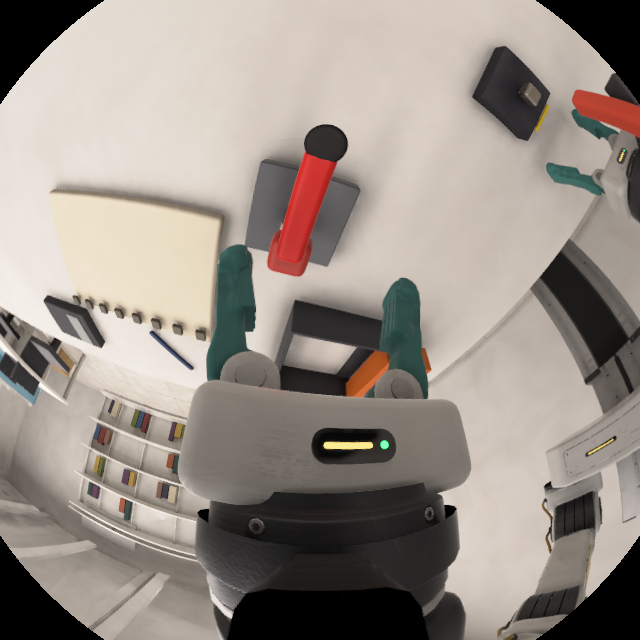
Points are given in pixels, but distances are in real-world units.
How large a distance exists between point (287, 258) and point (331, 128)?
82 millimetres

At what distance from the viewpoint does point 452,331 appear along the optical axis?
0.35 metres

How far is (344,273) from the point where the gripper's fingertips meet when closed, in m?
0.15

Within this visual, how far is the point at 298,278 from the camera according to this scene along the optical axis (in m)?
0.27

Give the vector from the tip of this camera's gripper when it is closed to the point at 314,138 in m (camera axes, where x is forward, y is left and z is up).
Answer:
(-0.032, 0.004, 0.064)

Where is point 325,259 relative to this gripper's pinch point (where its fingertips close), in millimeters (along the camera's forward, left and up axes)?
(112, -4, 38)

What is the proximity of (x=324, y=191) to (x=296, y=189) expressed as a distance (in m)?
0.01

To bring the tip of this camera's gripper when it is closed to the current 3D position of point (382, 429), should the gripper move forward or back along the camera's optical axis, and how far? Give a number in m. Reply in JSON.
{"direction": "back", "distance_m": 0.074}

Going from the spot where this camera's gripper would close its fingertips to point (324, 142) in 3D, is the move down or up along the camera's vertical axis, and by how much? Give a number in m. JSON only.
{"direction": "up", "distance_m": 0.063}

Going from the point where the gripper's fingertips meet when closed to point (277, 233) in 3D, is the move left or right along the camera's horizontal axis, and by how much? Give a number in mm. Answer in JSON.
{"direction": "left", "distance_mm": 29}

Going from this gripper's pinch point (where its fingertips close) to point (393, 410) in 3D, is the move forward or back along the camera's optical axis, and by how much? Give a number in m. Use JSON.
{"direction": "back", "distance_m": 0.069}

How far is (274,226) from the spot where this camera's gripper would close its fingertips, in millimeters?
115

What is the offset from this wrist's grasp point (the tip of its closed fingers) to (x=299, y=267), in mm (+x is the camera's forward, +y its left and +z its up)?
(32, 15, 12)

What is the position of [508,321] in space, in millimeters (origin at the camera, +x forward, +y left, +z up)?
(1407, -1480, -12)

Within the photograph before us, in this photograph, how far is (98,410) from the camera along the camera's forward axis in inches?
114.14

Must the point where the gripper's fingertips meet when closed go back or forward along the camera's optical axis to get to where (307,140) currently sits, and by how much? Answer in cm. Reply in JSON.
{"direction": "back", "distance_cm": 3.1}

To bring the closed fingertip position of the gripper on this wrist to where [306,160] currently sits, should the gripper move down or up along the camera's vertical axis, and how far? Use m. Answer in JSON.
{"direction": "up", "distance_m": 0.057}

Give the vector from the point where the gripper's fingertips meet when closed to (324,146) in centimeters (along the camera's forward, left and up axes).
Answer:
(-2.9, -0.1, 6.2)

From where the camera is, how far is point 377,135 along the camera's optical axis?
15.2cm

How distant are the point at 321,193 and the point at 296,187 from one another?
1.4cm
